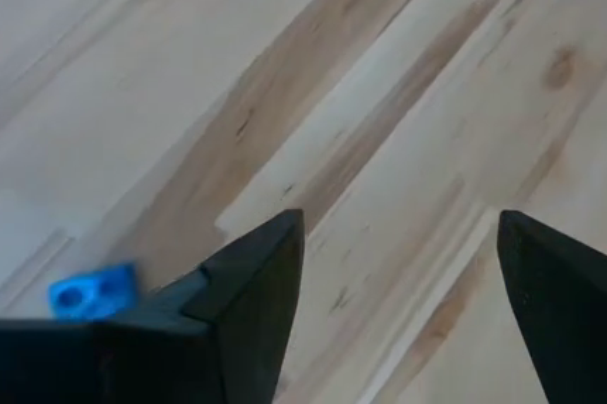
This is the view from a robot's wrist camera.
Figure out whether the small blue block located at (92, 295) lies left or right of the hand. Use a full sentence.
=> Aligning the TCP with the small blue block located at (92, 295) requires a shift to the left.
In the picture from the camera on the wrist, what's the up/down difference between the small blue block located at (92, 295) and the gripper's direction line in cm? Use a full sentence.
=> Viewed through the wrist-mounted camera, the small blue block located at (92, 295) is displaced vertically from the gripper's boresight by 7.5 centimeters down.
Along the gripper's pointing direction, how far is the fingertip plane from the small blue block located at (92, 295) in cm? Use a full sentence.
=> The axial distance from the jaws to the small blue block located at (92, 295) is 7.4 centimeters.
